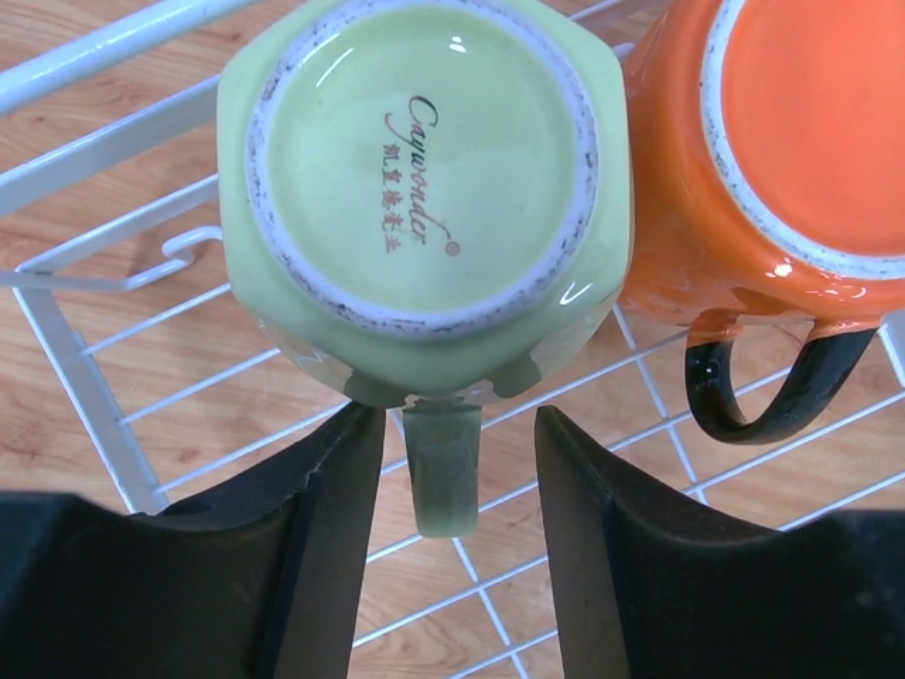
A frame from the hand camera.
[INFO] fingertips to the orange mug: 9.8 centimeters
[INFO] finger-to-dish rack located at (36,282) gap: 14.2 centimeters
